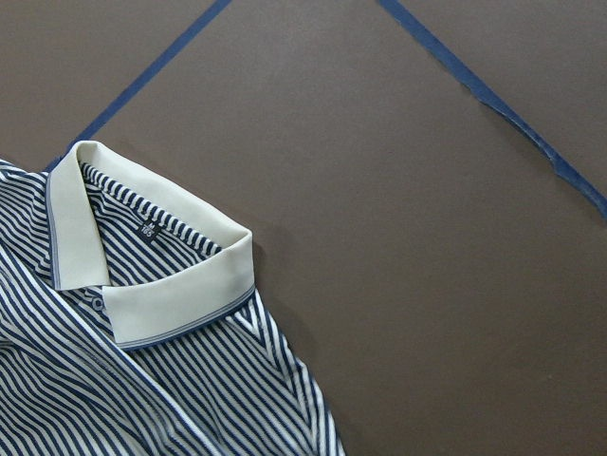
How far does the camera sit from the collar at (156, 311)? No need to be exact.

about 12 inches

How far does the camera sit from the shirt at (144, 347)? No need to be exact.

about 12 inches

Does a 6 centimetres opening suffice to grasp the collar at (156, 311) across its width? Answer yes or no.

no

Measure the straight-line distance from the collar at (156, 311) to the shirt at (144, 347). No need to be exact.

about 1 inch

